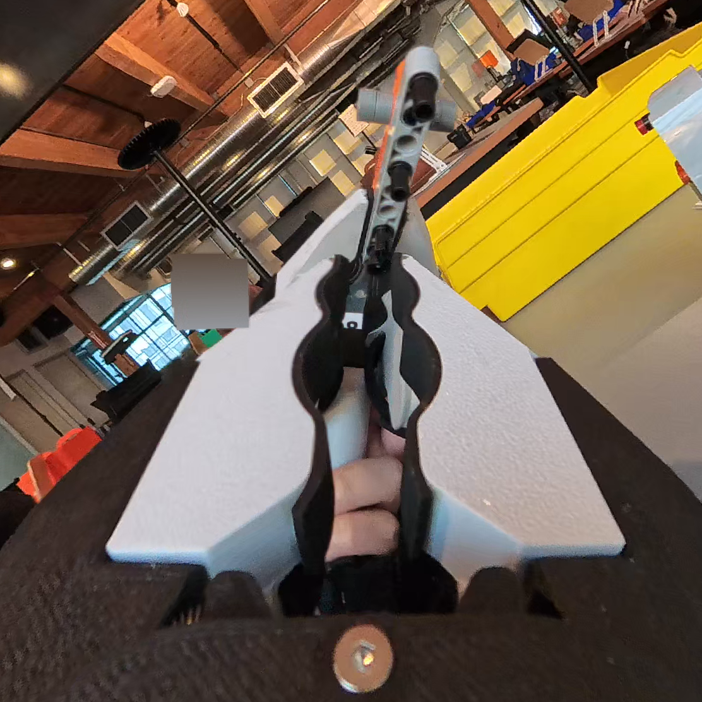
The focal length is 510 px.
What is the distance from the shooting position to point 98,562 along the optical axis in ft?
0.219

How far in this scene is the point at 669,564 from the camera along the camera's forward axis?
2.49 inches

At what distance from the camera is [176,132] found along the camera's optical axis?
2809 millimetres

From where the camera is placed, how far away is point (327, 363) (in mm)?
110

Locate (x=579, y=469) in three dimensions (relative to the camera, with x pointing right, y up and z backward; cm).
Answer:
(3.4, -1.7, -7.4)

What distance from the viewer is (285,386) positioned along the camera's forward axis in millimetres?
90

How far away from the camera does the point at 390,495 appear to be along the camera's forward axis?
207 mm

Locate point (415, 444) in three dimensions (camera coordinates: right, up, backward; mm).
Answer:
(10, -14, -79)

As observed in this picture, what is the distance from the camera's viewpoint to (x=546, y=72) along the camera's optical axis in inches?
157.89

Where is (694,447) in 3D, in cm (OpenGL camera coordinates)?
(14.6, -3.9, -21.3)

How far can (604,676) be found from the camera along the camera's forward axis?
0.168 ft

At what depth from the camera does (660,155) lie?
1.347 ft
